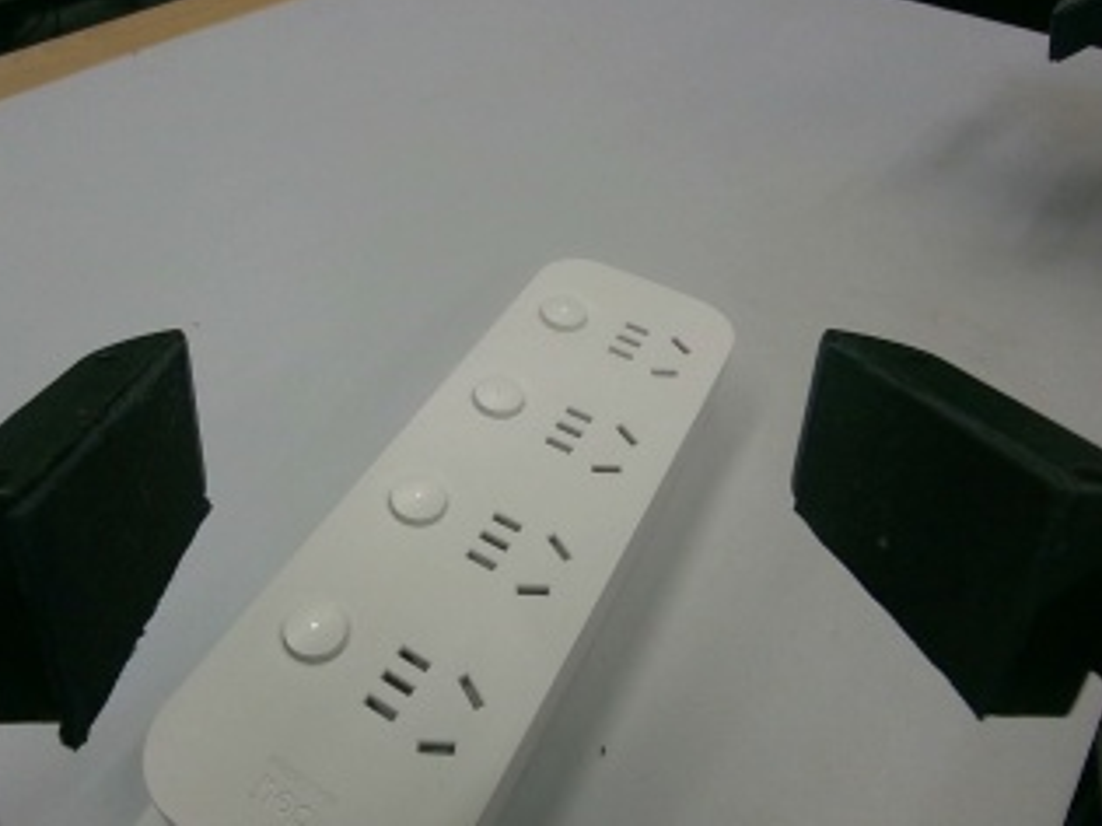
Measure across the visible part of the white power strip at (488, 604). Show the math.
Physical span ≈ 6.9 cm
Opposite edges: (354, 490), (570, 674)
Span in the image = √((570 - 354)² + (674 - 490)²) = 284 px
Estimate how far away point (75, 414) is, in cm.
7.9
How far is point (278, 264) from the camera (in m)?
0.310
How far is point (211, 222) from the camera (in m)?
0.330
